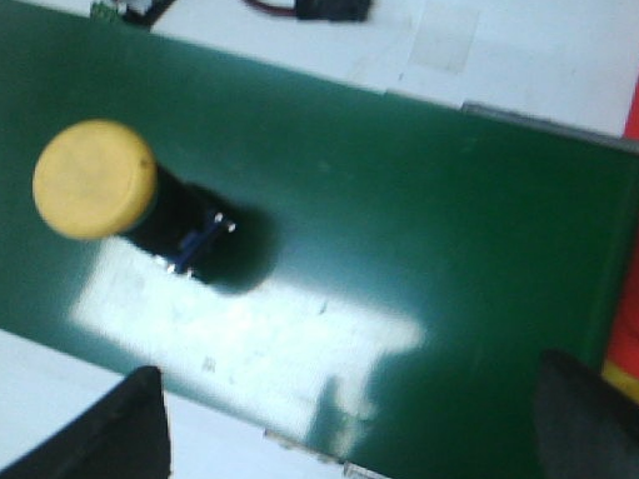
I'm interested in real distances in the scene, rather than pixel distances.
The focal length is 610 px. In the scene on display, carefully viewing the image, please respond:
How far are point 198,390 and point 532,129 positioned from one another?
0.17 meters

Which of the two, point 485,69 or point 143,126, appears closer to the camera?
point 143,126

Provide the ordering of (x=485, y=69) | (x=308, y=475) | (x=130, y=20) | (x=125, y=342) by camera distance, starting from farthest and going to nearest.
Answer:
(x=130, y=20), (x=485, y=69), (x=308, y=475), (x=125, y=342)

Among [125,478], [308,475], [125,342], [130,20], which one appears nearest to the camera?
[125,478]

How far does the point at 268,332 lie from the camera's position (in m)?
0.24

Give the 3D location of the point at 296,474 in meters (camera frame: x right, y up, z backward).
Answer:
(-0.011, -0.113, -0.298)

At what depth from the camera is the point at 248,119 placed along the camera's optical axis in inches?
10.29

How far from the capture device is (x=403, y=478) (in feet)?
0.73

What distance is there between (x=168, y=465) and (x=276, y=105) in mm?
177

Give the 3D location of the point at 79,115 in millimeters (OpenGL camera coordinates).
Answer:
(-104, 54, -274)

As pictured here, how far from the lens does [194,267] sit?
0.24 metres

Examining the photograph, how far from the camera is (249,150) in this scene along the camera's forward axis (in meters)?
0.26

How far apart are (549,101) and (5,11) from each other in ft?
0.87

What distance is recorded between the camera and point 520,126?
242 millimetres

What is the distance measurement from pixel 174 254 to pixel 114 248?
1.90 inches

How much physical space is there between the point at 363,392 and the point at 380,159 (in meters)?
0.09

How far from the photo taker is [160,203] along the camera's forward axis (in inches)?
7.72

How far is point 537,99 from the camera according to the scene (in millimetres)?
315

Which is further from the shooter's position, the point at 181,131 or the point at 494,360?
the point at 181,131

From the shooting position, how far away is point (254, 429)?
30.5 centimetres

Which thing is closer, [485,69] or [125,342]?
[125,342]

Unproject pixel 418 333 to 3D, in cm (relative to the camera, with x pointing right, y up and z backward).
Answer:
(3.7, -3.6, -23.2)

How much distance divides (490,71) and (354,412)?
194mm
